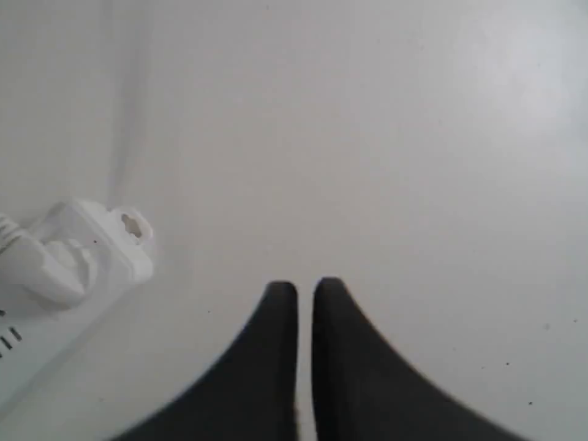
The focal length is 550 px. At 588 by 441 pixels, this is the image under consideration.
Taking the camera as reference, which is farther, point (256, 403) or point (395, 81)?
point (395, 81)

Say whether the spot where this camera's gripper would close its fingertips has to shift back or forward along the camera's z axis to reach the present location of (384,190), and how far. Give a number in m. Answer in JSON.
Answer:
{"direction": "forward", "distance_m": 0.178}

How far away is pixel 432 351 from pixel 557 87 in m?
0.158

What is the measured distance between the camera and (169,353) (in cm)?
30.3

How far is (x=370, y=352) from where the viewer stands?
87mm

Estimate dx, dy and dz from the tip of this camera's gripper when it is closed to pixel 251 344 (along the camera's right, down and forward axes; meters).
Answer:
(-0.009, -0.003, -0.034)

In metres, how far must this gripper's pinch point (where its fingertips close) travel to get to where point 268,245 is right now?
0.180

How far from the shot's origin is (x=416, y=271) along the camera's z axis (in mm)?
301

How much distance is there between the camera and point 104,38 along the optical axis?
303 mm

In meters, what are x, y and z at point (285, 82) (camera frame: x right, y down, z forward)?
(-0.005, -0.076, 0.302)

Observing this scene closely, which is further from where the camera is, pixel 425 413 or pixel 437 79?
pixel 437 79

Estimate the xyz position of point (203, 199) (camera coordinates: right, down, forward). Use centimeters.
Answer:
(-5.0, -1.1, 30.3)

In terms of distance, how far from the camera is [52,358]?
10.94 inches

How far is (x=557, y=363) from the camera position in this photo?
0.297 metres

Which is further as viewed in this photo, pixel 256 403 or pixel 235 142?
pixel 235 142

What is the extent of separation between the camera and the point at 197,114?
0.303 metres

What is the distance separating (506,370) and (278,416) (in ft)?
0.864

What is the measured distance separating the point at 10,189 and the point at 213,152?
0.112 m

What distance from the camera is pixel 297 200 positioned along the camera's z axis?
11.89 inches

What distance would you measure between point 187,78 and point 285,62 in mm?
55

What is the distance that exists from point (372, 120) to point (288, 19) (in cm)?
7.3

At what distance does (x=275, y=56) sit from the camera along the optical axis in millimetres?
302

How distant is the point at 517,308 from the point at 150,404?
0.664 ft

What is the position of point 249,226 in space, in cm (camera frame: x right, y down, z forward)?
(-2.4, 0.3, 30.2)

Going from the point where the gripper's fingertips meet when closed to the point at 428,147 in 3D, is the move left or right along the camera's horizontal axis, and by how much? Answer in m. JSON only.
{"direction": "right", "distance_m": 0.072}
